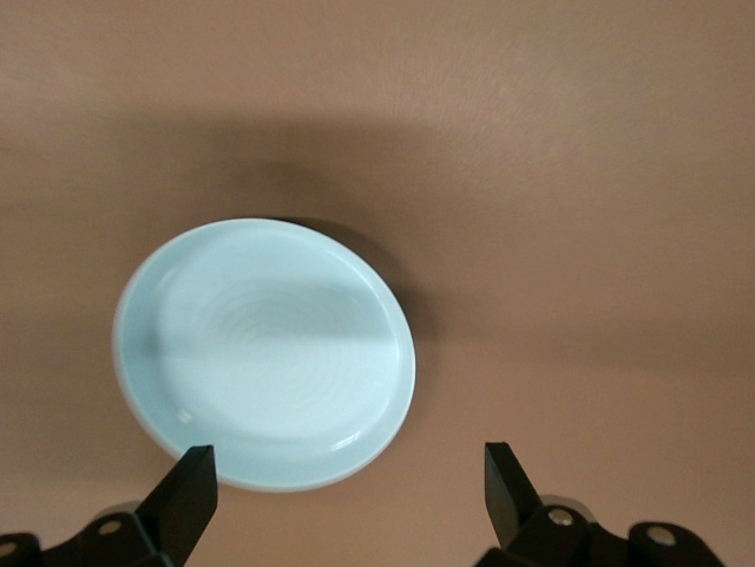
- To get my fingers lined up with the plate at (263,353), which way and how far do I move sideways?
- 62 mm left
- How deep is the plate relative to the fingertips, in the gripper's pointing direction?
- 126 mm
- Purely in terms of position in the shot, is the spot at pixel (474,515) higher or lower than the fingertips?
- lower
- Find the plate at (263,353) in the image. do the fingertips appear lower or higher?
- lower
